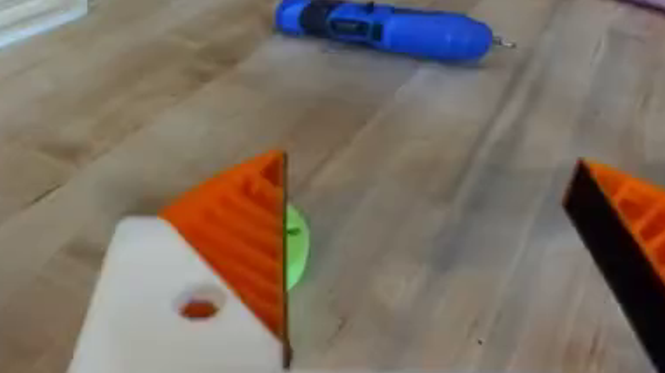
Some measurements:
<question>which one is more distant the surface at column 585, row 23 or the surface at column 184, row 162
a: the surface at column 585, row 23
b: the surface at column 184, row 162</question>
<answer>a: the surface at column 585, row 23</answer>
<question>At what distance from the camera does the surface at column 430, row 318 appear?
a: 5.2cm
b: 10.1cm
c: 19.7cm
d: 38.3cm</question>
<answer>d: 38.3cm</answer>
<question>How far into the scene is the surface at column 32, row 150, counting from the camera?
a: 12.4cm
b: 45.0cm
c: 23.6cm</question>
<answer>b: 45.0cm</answer>
